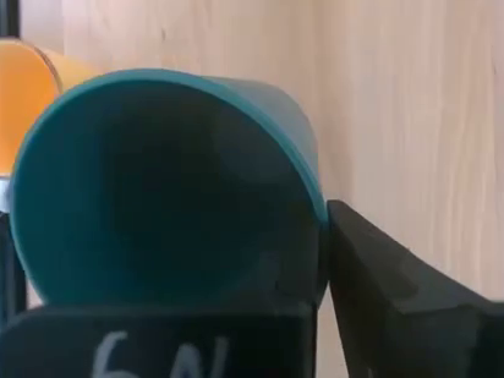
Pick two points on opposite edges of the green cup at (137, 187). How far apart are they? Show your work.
Physical size ~ 7.5 cm
Edges: (11, 187), (318, 187)
Apparent size = 318 - 11 = 307 px
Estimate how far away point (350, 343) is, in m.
0.077
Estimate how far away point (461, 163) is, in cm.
25.6
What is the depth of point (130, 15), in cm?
33.5
